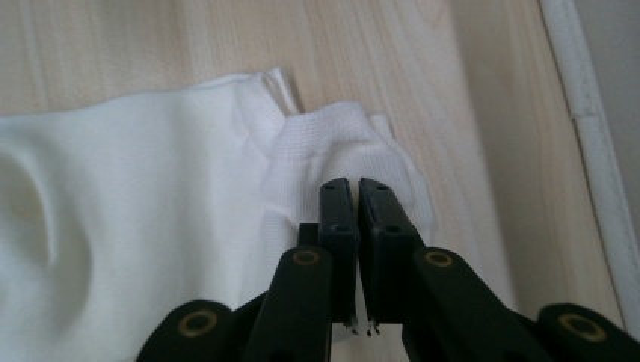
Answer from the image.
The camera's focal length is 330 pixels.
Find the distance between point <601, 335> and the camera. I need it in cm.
Roughly 5.0 centimeters from the viewpoint.
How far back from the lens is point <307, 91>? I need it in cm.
That's 12.5 centimeters.
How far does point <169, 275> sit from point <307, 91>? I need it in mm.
My estimate is 79 millimeters.
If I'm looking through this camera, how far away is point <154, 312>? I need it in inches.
The depth is 3.8 inches.
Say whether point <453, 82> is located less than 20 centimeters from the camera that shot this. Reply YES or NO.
YES
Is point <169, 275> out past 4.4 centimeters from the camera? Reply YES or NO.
YES
